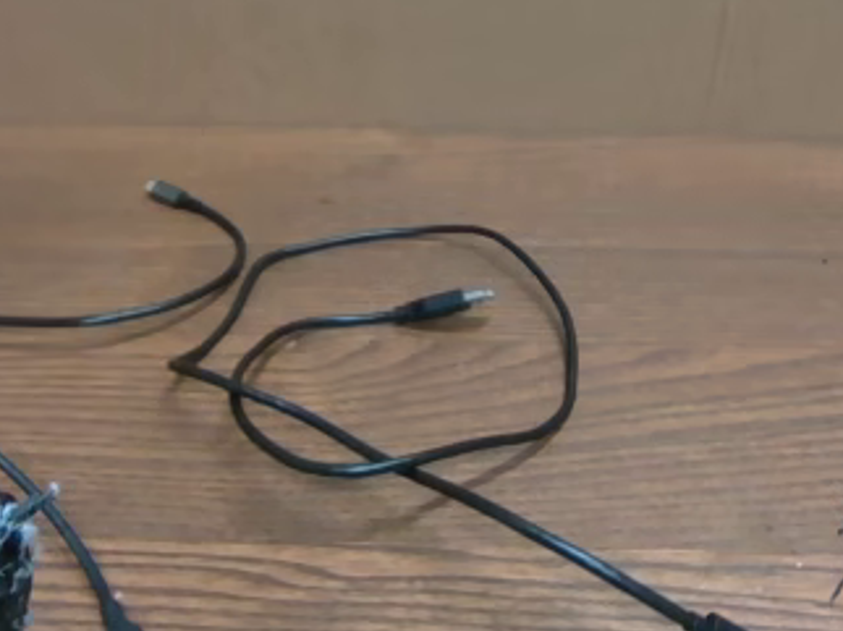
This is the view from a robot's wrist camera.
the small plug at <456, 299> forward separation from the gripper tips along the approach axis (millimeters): 293
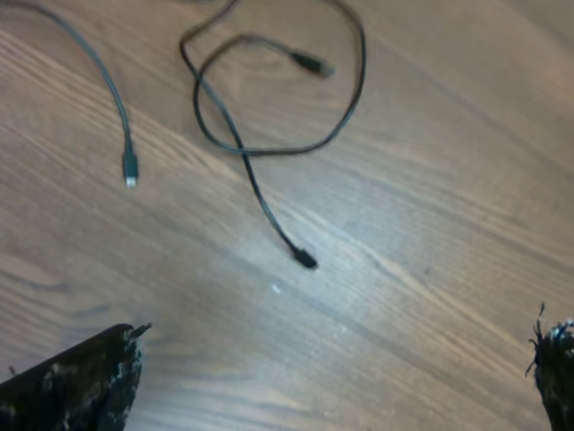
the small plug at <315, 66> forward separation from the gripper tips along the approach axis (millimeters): 382
